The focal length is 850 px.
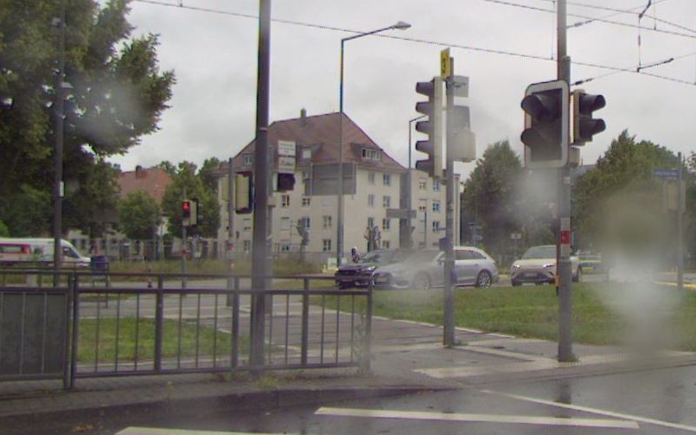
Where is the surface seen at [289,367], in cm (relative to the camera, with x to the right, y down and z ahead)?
(-54, 138, 819)

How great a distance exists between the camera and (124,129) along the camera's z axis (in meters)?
30.7

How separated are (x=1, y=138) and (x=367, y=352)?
23.8 meters

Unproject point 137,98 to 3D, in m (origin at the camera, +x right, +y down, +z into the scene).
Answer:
(-7.18, -3.97, 30.34)

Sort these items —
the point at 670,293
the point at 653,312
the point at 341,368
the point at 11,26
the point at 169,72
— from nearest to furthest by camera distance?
the point at 341,368 < the point at 653,312 < the point at 670,293 < the point at 11,26 < the point at 169,72

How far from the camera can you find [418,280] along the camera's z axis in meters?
25.9

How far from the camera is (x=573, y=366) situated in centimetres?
917

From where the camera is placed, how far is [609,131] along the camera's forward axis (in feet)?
251

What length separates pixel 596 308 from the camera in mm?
16907

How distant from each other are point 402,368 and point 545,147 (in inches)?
122

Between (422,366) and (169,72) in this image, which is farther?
(169,72)

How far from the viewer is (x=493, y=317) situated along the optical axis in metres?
14.8

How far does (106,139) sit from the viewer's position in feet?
99.4

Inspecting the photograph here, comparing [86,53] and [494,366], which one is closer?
[494,366]

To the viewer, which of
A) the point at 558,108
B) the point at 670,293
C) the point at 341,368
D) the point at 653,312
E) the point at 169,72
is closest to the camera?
the point at 341,368

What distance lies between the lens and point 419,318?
15.5m

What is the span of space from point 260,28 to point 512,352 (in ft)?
15.8

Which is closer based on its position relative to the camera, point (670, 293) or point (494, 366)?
point (494, 366)

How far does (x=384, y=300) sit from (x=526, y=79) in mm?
9945

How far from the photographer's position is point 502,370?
27.8 ft

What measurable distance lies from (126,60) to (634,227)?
57.9m

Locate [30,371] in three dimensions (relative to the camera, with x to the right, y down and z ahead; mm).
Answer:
(-2557, 1207, 7186)

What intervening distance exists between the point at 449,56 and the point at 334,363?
17.3ft
